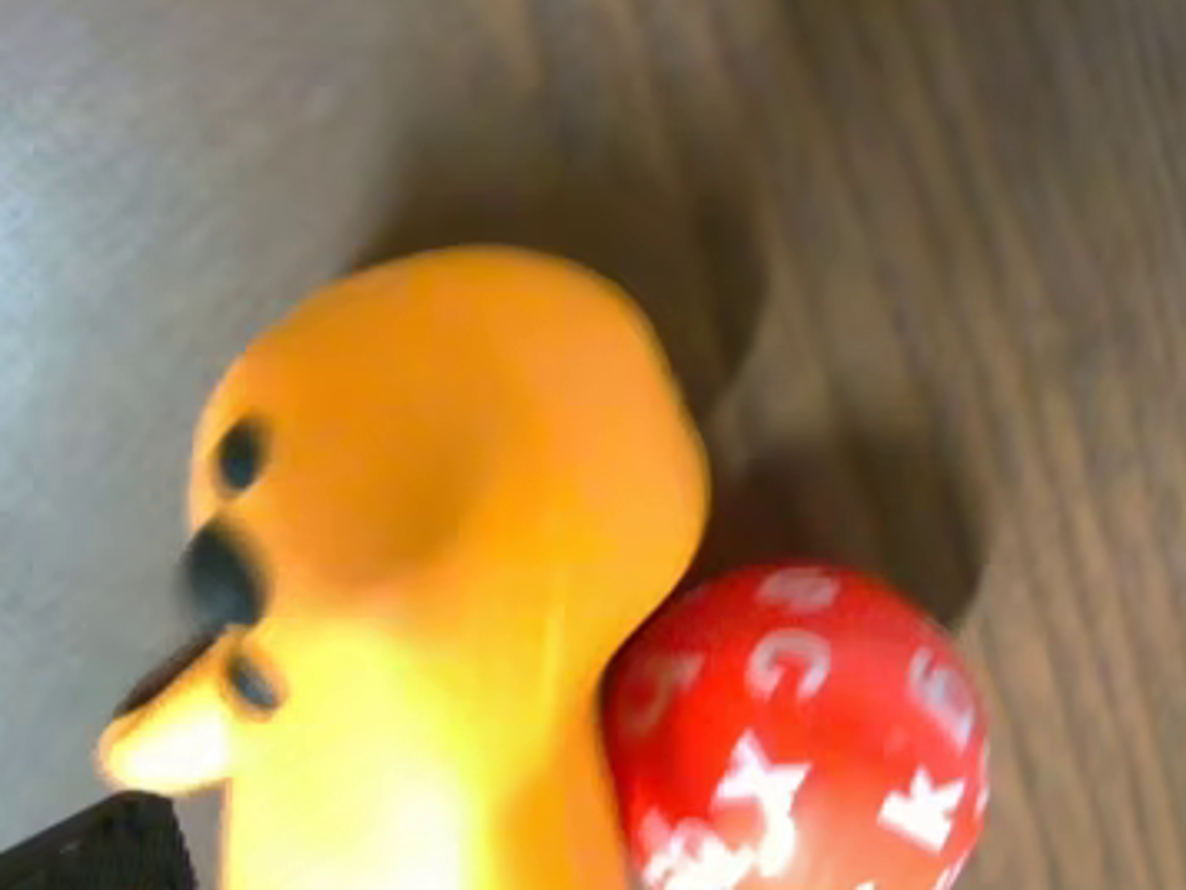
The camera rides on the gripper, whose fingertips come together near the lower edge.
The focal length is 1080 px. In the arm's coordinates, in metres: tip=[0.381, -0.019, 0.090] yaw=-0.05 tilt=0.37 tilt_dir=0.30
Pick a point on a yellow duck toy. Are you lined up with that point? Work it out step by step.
Yellow duck toy: at (453, 466)
Spot straight below the gripper: (550, 639)
Error right in the picture ≈ -0.010 m
Error up in the picture ≈ 0.023 m
Picture right, in the arm's axes = (cos(yaw), sin(yaw)) = (cos(-0.05), sin(-0.05)) = (0.999, -0.050)
Picture up, in the arm's axes = (-sin(yaw), cos(yaw)) = (0.050, 0.999)
Move = error right * picture right + error up * picture up = -0.010 * (0.999, -0.050) + 0.023 * (0.050, 0.999) = (-0.009, 0.023) m
Target = tip + move = (0.381, -0.019) + (-0.009, 0.023) = (0.372, 0.004) m
Length of the move = sqrt((-0.009)^2 + 0.023^2) = 0.025 m
Lined up (within 0.02 m)? 0.025 >= 0.02, so no
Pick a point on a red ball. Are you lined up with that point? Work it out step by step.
Red ball: at (792, 709)
Spot straight below the gripper: (550, 639)
Error right in the picture ≈ 0.038 m
Error up in the picture ≈ -0.021 m
Picture right, in the arm's axes = (cos(yaw), sin(yaw)) = (cos(-0.05), sin(-0.05)) = (0.999, -0.050)
Picture up, in the arm's axes = (-sin(yaw), cos(yaw)) = (0.050, 0.999)
Move = error right * picture right + error up * picture up = 0.038 * (0.999, -0.050) + (-0.021) * (0.050, 0.999) = (0.037, -0.023) m
Target = tip + move = (0.381, -0.019) + (0.037, -0.023) = (0.418, -0.042) m
Length of the move = sqrt(0.037^2 + (-0.023)^2) = 0.044 m
Lined up (within 0.02 m)? 0.044 >= 0.02, so no
